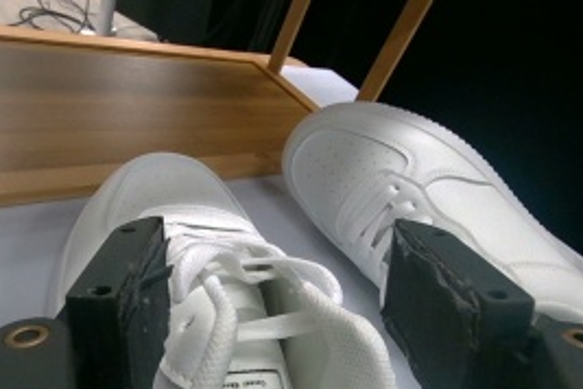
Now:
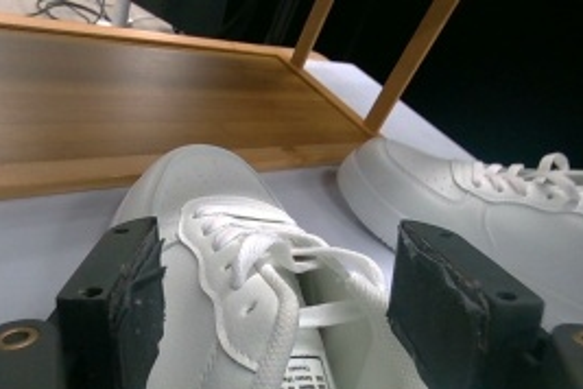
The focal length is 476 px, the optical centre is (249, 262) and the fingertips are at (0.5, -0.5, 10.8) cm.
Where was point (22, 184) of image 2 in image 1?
out of view
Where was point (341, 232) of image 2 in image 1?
[309, 239]
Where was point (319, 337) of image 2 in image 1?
[280, 349]
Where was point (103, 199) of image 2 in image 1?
[64, 211]
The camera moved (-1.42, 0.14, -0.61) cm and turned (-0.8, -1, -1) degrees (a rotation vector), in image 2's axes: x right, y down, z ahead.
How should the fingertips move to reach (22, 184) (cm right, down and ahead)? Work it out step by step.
Match in image 1: out of view, so can't triangulate
Depth by eye: about 26.3 cm
Right of the camera = (x - centre x) * depth / focal length = (22 - 249) * 26.3 / 476 = -12.5 cm
Down from the camera = (y - centre y) * depth / focal length = (184 - 262) * 26.3 / 476 = -4.3 cm
From the fingertips = (right, down, depth) - fingertips = (-12.5, -4.3, 26.3) - (0.5, -0.5, 10.8) = (-13.0, -3.8, 15.5) cm
Is that point where the fingertips would close? no
